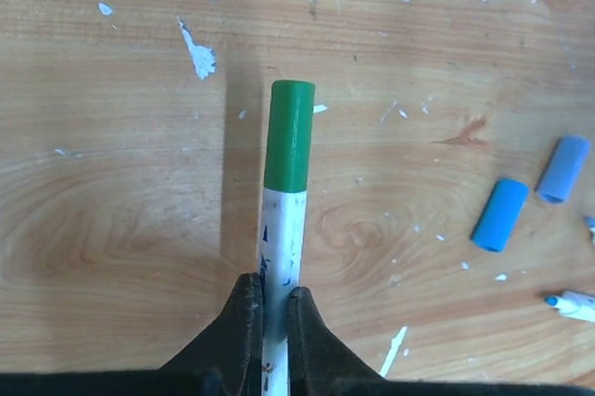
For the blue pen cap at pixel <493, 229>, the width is 0.014 m.
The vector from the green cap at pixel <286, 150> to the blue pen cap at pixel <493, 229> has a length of 0.115 m.
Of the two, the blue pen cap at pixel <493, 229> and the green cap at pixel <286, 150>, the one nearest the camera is the green cap.
